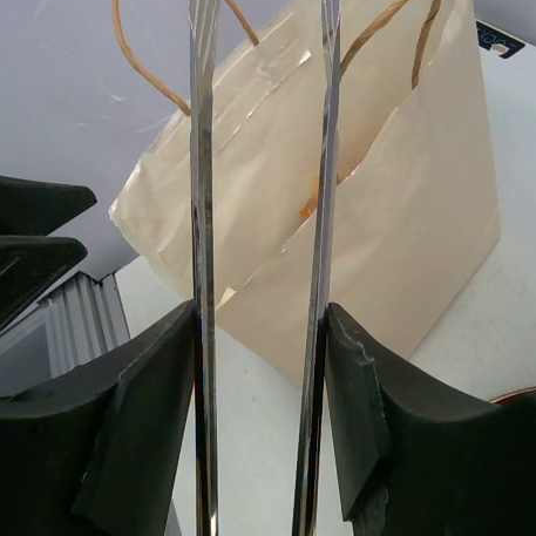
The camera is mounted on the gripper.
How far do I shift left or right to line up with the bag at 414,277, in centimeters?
right 10.9

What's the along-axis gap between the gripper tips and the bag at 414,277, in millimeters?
134

